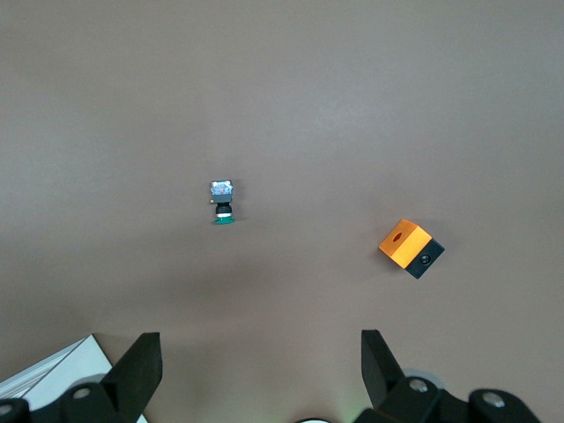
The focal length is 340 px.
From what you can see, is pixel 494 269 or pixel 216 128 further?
pixel 494 269

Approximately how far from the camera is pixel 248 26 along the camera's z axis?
588 mm

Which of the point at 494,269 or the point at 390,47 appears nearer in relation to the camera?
the point at 390,47

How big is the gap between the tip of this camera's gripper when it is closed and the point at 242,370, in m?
0.589

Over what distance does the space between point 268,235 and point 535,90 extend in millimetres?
552

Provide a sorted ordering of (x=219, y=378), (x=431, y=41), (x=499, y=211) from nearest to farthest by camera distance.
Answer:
(x=431, y=41)
(x=499, y=211)
(x=219, y=378)

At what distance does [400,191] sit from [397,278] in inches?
6.63

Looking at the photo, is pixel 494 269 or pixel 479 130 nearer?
pixel 479 130

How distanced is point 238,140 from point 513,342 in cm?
67.8

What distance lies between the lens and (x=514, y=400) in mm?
94

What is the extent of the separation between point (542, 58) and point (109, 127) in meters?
0.783

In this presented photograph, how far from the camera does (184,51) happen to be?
59.3cm

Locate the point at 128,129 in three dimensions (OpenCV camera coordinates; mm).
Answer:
(-282, -152, 613)

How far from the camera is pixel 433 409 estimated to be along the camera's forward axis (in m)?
0.095

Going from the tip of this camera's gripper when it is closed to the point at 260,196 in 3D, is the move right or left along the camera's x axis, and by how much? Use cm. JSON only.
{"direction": "left", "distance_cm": 3.3}

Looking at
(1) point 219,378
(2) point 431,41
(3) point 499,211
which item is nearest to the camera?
(2) point 431,41

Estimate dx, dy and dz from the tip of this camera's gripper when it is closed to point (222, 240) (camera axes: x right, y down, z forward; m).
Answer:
(-0.106, -0.008, 0.482)

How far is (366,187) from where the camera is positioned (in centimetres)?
63.4

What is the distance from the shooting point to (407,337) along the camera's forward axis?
68.1cm

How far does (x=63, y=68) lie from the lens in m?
0.595

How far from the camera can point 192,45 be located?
1.941ft

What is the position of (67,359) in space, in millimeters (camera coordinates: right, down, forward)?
(-373, 252, 581)

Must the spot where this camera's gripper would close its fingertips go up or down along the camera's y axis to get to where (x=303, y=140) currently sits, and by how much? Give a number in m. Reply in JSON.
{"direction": "up", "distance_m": 0.191}

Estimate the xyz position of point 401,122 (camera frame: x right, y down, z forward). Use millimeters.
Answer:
(213, -163, 617)

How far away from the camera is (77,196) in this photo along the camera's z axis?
630mm

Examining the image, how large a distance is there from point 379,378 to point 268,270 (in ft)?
1.779

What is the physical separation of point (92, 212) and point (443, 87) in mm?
685
